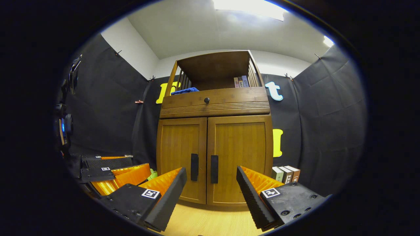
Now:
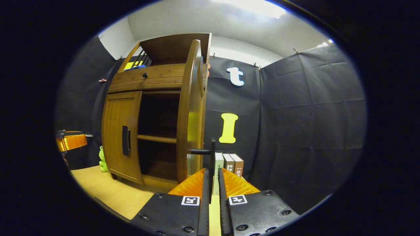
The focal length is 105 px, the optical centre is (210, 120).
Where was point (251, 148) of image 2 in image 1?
[296, 158]
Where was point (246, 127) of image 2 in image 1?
[290, 139]
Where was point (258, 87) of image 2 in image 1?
[295, 99]
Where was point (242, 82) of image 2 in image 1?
[281, 96]
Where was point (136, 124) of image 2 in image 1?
[204, 150]
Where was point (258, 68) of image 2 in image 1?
[290, 79]
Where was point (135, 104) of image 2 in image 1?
[201, 131]
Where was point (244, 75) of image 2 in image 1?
[281, 88]
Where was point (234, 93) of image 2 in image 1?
[276, 108]
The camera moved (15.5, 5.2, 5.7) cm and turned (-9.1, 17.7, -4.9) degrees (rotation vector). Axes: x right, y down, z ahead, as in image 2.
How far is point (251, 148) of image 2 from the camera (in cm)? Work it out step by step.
In image 1: (296, 158)
Lens distortion: too large to triangulate
Depth ≈ 102.3 cm
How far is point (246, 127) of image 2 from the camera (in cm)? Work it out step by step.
In image 1: (290, 139)
Lens distortion: too large to triangulate
Depth ≈ 103.0 cm
